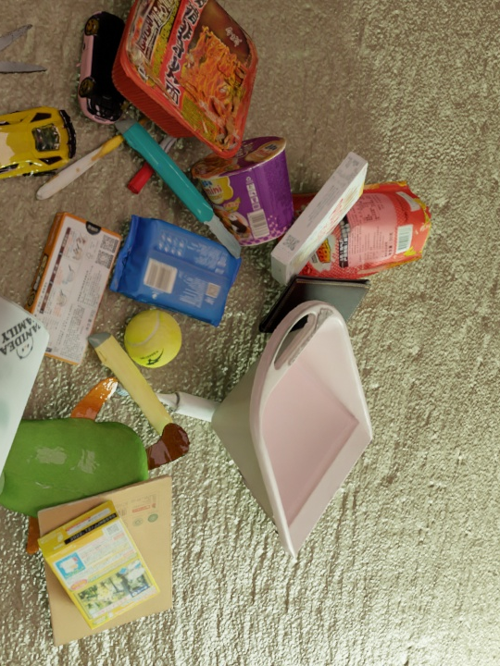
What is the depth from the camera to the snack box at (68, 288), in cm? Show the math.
Edges: (90, 222), (48, 355)
Physical span across the line of sight ≈ 15.2 cm
Apparent span = √((90 − 48)² + (355 − 222)²) = 139 px
Focal length ≈ 850 px
Depth = focal length × physical span ÷ apparent span = 850 × 15.2 ÷ 139 = 92.9 cm
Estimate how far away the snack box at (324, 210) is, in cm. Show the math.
Edges: (366, 160), (272, 277)
Physical span across the line of sight ≈ 17.8 cm
Apparent span = √((366 − 272)² + (277 − 160)²) = 150 px
Depth = focal length × physical span ÷ apparent span = 850 × 17.8 ÷ 150 = 100.9 cm
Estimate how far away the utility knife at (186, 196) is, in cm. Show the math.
Edges: (120, 120), (240, 249)
Physical span across the line of sight ≈ 19.7 cm
Apparent span = √((240 − 120)² + (249 − 120)²) = 176 px
Depth = focal length × physical span ÷ apparent span = 850 × 19.7 ÷ 176 = 95.1 cm
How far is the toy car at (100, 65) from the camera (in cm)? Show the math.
Edges: (101, 11), (101, 124)
Physical span across the line of sight ≈ 12.2 cm
Apparent span = 124 − 11 = 113 px
Depth = focal length × physical span ÷ apparent span = 850 × 12.2 ÷ 113 = 91.8 cm
